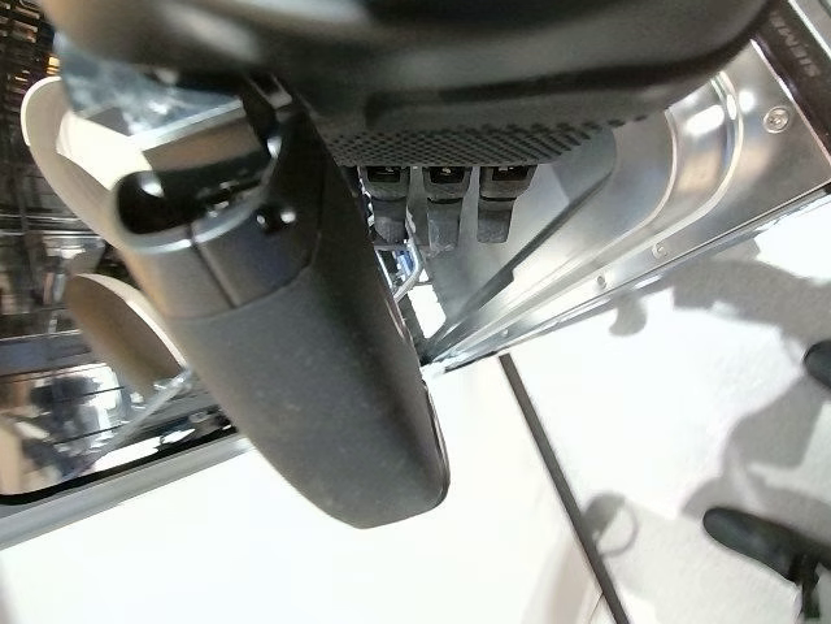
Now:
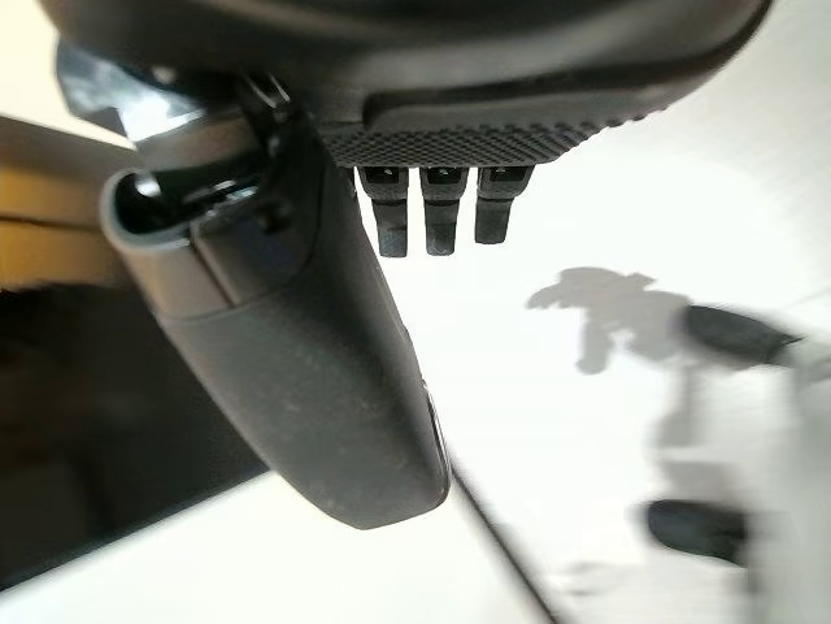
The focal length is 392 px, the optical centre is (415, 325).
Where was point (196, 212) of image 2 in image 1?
on the gripper
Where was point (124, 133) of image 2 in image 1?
on the gripper
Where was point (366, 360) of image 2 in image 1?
on the gripper
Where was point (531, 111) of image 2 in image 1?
on the gripper
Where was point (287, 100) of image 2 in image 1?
on the gripper
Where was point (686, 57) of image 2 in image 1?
on the gripper
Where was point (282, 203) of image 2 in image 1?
on the gripper
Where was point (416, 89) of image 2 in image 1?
on the gripper
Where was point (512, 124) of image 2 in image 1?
on the gripper
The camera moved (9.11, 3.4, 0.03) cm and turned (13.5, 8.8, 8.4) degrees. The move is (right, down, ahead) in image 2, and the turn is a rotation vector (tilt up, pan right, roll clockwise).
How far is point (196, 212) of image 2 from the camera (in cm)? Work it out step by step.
Match in image 1: it moves with the camera, so can't triangulate
Estimated depth ≈ 5.6 cm
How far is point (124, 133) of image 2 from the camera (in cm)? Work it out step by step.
Match in image 1: it moves with the camera, so can't triangulate
Estimated depth ≈ 5.4 cm
